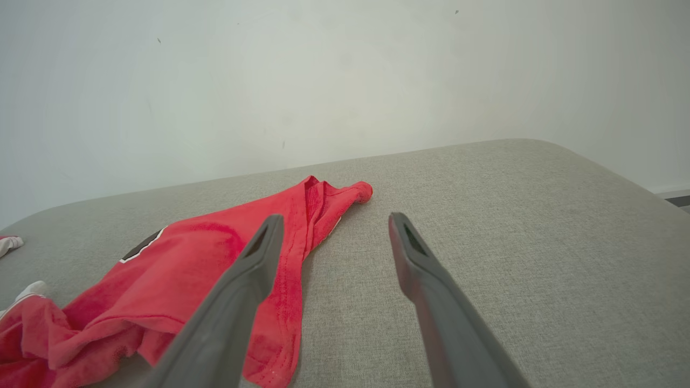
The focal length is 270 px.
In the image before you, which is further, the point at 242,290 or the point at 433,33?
the point at 433,33

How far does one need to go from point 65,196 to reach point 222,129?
515mm

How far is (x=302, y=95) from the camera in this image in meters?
0.556

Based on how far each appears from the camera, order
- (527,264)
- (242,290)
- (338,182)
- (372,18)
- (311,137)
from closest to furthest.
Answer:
1. (242,290)
2. (527,264)
3. (338,182)
4. (372,18)
5. (311,137)

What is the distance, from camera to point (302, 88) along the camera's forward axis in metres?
0.548

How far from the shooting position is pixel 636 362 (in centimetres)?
14.5

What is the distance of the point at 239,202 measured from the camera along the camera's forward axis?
1.174ft

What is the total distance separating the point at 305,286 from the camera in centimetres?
22.2

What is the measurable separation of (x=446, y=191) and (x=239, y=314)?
0.945ft

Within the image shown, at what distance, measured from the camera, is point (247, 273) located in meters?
0.080

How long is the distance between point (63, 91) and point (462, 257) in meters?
0.857

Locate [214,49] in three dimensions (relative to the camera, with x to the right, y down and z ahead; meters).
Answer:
(-0.263, -0.328, 0.513)

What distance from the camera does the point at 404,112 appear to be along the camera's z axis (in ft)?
1.874

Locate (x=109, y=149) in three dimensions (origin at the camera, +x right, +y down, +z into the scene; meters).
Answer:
(-0.574, -0.158, 0.616)

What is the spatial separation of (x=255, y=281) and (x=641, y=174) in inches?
37.13

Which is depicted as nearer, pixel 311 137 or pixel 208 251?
pixel 208 251

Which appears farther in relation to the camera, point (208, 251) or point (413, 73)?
point (413, 73)

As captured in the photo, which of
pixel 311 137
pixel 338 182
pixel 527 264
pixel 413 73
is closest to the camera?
pixel 527 264

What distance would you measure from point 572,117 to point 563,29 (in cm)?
18.3

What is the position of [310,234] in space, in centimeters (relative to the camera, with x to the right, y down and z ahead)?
(-3.4, 1.9, 24.8)

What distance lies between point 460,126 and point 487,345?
61.1 centimetres

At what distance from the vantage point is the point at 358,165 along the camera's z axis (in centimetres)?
42.1

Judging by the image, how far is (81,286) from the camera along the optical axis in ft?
0.851
